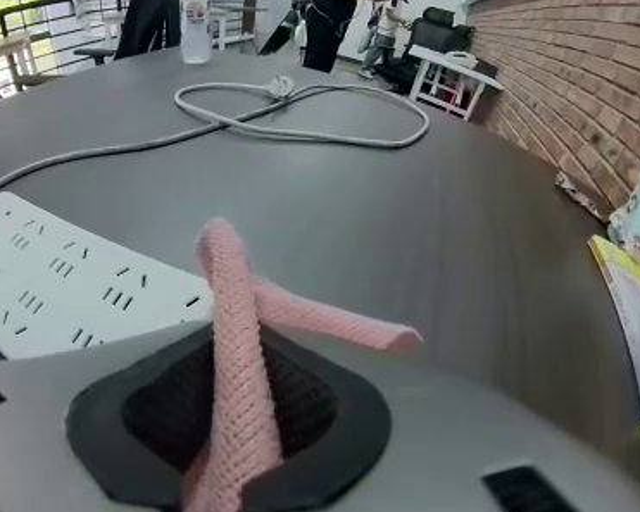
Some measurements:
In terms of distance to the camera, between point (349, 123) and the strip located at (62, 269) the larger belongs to point (349, 123).
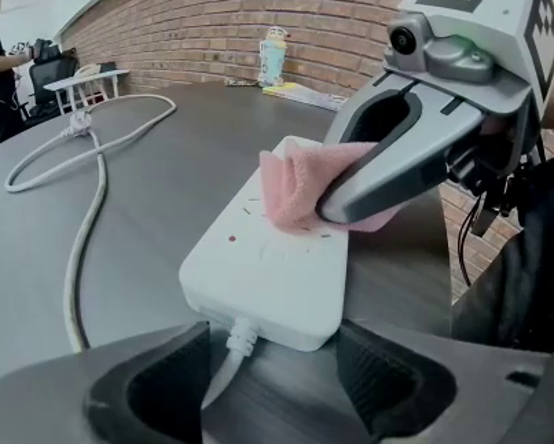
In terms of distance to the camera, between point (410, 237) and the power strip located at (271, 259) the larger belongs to point (410, 237).
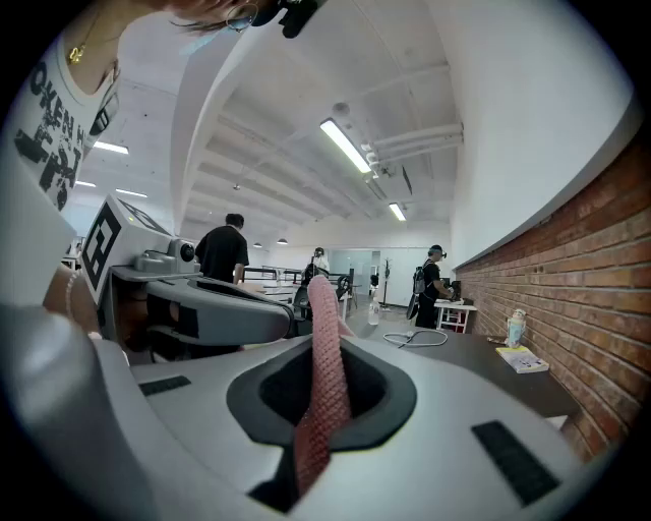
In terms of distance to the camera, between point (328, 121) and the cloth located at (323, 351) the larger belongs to point (328, 121).
